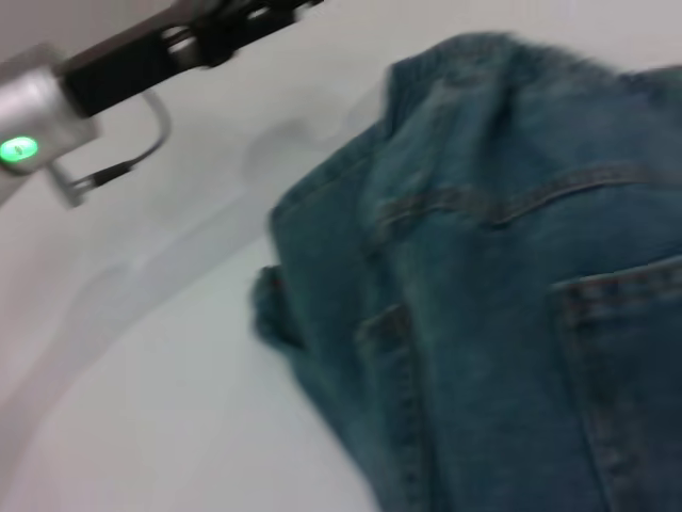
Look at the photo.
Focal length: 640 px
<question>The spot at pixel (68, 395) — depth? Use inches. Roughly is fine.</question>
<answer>17in or so.</answer>
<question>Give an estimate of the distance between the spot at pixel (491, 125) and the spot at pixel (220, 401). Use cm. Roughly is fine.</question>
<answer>~20cm</answer>
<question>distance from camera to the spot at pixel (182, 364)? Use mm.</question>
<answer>381mm.</answer>
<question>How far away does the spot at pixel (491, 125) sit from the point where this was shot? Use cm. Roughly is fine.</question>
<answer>Its depth is about 26cm.</answer>
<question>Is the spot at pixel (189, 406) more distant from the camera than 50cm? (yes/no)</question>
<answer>no</answer>
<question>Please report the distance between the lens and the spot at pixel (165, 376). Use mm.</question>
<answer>Its depth is about 382mm.</answer>
